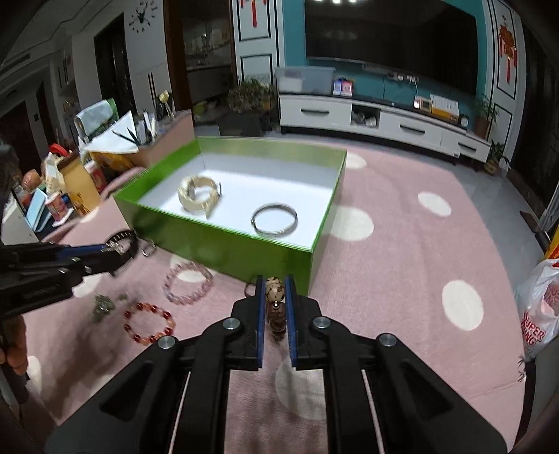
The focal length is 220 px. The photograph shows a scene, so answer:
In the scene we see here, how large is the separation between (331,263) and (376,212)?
0.124 meters

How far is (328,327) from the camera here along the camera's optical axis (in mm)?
71

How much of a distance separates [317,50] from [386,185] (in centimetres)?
180.1

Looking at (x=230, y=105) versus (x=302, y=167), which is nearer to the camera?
(x=302, y=167)

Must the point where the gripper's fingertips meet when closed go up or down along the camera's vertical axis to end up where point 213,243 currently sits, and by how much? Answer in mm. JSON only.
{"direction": "up", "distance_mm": 21}

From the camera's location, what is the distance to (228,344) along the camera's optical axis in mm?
68

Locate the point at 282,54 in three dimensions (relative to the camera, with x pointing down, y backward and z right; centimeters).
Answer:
(-159.0, -151.9, 5.3)

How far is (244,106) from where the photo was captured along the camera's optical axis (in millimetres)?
1745

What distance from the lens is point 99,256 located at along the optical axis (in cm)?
13.2

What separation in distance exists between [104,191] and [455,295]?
0.661 meters

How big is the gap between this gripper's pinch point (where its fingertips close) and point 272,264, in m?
0.050

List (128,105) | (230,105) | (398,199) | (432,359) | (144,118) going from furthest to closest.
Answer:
(128,105)
(230,105)
(144,118)
(398,199)
(432,359)

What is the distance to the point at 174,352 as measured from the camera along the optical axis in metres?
0.057

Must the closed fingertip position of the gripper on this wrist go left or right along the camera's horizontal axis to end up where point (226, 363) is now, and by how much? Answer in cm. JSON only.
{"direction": "left", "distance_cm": 1.8}

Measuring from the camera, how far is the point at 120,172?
0.443 m

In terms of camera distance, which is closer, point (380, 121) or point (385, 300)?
point (385, 300)

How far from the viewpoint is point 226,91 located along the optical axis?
3232 millimetres

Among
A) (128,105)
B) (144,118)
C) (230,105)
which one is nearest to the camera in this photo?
(144,118)

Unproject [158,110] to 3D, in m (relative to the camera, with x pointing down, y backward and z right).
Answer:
(-0.317, -0.459, -0.323)

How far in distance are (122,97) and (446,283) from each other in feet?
14.465

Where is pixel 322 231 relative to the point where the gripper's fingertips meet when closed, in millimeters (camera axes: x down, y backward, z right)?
(-33, -44, 36)

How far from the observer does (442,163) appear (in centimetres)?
143.4

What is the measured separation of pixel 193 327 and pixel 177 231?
0.099 m

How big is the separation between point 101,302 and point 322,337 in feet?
0.837

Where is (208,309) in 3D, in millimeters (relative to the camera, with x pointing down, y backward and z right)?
(83, -195, -68)

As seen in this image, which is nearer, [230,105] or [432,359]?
[432,359]

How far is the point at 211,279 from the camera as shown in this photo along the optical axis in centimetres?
22.2
